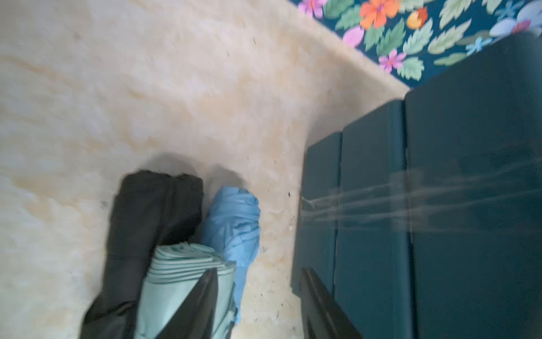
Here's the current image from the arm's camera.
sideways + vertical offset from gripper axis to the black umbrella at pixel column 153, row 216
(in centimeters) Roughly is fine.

10 cm to the left; 2 cm down

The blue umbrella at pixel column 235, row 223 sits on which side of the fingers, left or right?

left

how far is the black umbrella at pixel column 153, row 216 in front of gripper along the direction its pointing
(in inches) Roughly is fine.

~3 in

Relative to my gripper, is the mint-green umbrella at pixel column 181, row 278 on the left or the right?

left

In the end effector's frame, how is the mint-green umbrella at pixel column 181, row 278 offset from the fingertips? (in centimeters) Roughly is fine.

6 cm to the left; 4 cm down; 3 cm forward

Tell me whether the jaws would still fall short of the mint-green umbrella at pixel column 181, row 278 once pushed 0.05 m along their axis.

no

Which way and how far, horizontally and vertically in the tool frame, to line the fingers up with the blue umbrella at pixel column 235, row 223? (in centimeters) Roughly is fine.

3 cm to the left; 4 cm down

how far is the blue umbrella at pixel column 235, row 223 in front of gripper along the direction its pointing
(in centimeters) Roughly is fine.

~9 cm

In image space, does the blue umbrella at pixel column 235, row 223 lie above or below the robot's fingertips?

above

